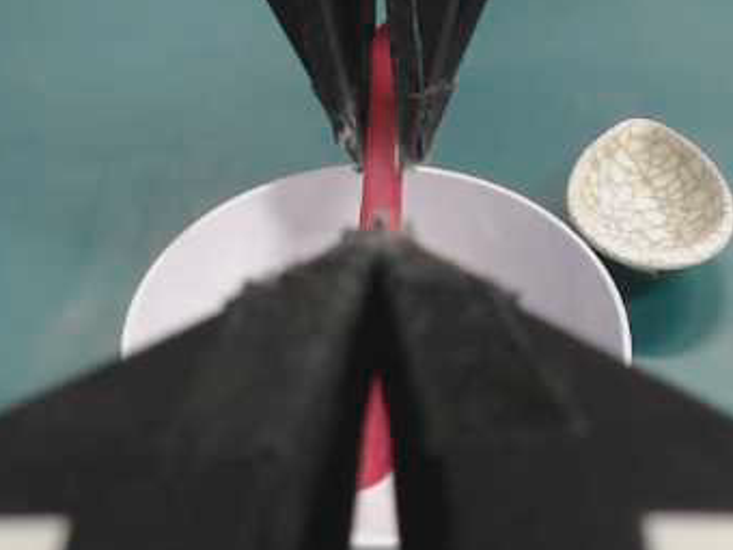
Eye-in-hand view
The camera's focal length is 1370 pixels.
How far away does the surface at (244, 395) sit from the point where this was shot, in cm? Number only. 7.4
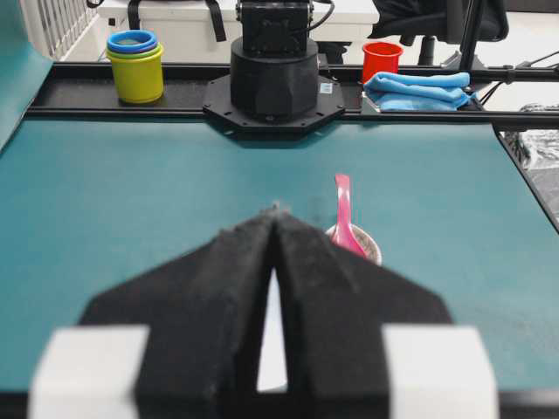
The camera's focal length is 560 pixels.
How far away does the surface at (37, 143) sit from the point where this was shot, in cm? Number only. 81.3
